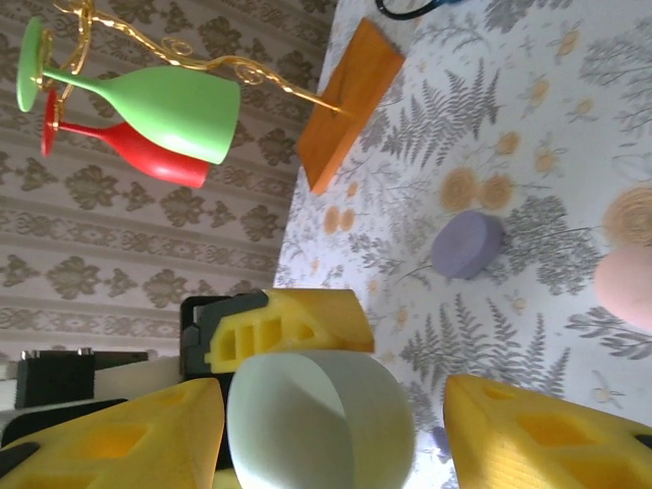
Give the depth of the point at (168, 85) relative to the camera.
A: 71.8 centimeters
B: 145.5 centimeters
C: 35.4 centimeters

C

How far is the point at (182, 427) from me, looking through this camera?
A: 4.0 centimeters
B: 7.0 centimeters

B

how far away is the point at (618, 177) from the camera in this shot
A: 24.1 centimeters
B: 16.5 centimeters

A

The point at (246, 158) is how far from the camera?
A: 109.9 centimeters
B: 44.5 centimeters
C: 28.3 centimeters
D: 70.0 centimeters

D

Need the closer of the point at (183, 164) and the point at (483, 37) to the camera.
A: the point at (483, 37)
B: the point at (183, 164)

A

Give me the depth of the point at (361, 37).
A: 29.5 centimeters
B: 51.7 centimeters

B

